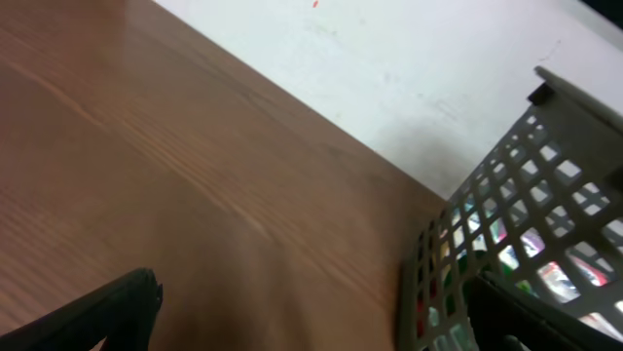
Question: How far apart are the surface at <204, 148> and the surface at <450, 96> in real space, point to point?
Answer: About 0.423 m

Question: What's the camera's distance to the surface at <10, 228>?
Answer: About 0.239 m

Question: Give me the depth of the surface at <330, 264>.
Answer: About 0.375 m

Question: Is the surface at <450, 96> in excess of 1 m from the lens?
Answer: Nope

